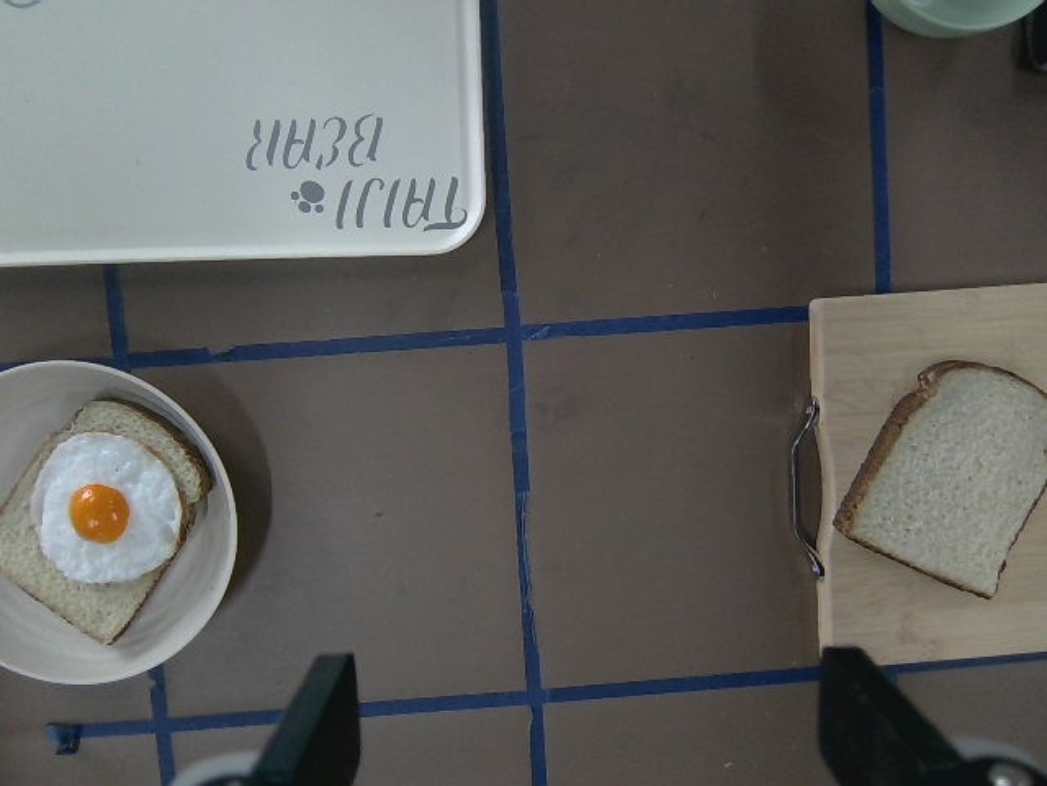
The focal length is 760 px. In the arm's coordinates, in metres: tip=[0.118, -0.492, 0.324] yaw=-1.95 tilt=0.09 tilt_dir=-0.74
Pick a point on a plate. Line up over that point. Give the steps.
Plate: pixel (41, 393)
Going straight down, the gripper lands at: (532, 470)
Offset right in the picture ≈ -0.296 m
Offset up in the picture ≈ 0.057 m
Picture right, in the arm's axes = (cos(yaw), sin(yaw)) = (cos(-1.95), sin(-1.95)) = (-0.370, -0.929)
Picture up, in the arm's axes = (-sin(yaw), cos(yaw)) = (0.929, -0.370)
Move = offset right · picture right + offset up · picture up = -0.296 · (-0.370, -0.929) + 0.057 · (0.929, -0.370) = (0.162, 0.254) m
Target = tip + move = (0.118, -0.492) + (0.162, 0.254) = (0.280, -0.238) m
Length of the move = √(0.162² + 0.254²) = 0.301 m
Lined up already (within 0.02 m)? 0.301 ≥ 0.02, so no
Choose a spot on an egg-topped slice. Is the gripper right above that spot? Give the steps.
Egg-topped slice: pixel (107, 503)
Going straight down, the gripper lands at: (532, 470)
Offset right in the picture ≈ -0.254 m
Offset up in the picture ≈ -0.009 m
Picture right, in the arm's axes = (cos(yaw), sin(yaw)) = (cos(-1.95), sin(-1.95)) = (-0.370, -0.929)
Picture up, in the arm's axes = (-sin(yaw), cos(yaw)) = (0.929, -0.370)
Move = offset right · picture right + offset up · picture up = -0.254 · (-0.370, -0.929) + (-0.009) · (0.929, -0.370) = (0.086, 0.239) m
Target = tip + move = (0.118, -0.492) + (0.086, 0.239) = (0.204, -0.253) m
Length of the move = √(0.086² + 0.239²) = 0.254 m
Lined up (within 0.02 m)? 0.254 ≥ 0.02, so no
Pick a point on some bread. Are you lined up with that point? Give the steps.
Bread: pixel (951, 482)
Going straight down, the gripper lands at: (532, 470)
Offset right in the picture ≈ 0.256 m
Offset up in the picture ≈ -0.011 m
Picture right, in the arm's axes = (cos(yaw), sin(yaw)) = (cos(-1.95), sin(-1.95)) = (-0.370, -0.929)
Picture up, in the arm's axes = (-sin(yaw), cos(yaw)) = (0.929, -0.370)
Move = offset right · picture right + offset up · picture up = 0.256 · (-0.370, -0.929) + (-0.011) · (0.929, -0.370) = (-0.105, -0.234) m
Target = tip + move = (0.118, -0.492) + (-0.105, -0.234) = (0.013, -0.726) m
Length of the move = √((-0.105)² + (-0.234)²) = 0.256 m
Lined up (within 0.02 m)? 0.256 ≥ 0.02, so no
